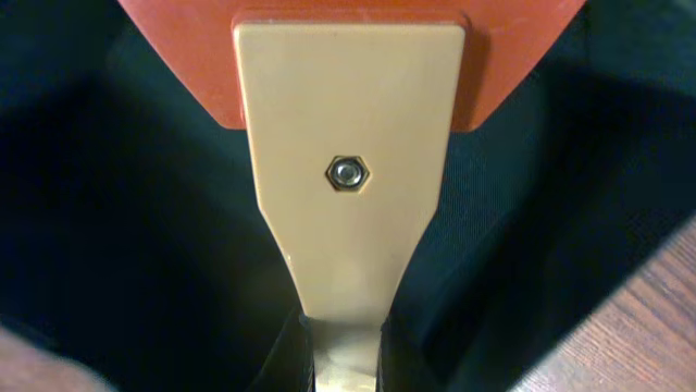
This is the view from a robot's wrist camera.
(1) Is the gap between the camera and the scraper located at (348, 163) smaller than 3 centimetres?
Solution: nope
(2) So how far away from us is the spot at pixel (582, 241) in this picture? Give it in centimetres.
Solution: The spot at pixel (582, 241) lies at roughly 12.4 centimetres from the camera.
(3) So how far away from us is the spot at pixel (185, 120) in this picture? Give it in centimetres.
Solution: The distance from the camera to the spot at pixel (185, 120) is 16.7 centimetres.
(4) Which of the spot at pixel (630, 344) and the spot at pixel (65, 235) is at the front, depth-wise?
Solution: The spot at pixel (630, 344) and the spot at pixel (65, 235) differ in depth, and the closer of them is the spot at pixel (65, 235).
(5) For the spot at pixel (364, 231) and the spot at pixel (203, 205), whose distance to the camera is larger?
Solution: Between the spot at pixel (364, 231) and the spot at pixel (203, 205), the more distant from the lens is the spot at pixel (203, 205).
(6) Where along the depth axis is the spot at pixel (17, 256), counting from the camera? Give it in centimetres.
Solution: Looking through the camera, the spot at pixel (17, 256) is about 12.5 centimetres away.
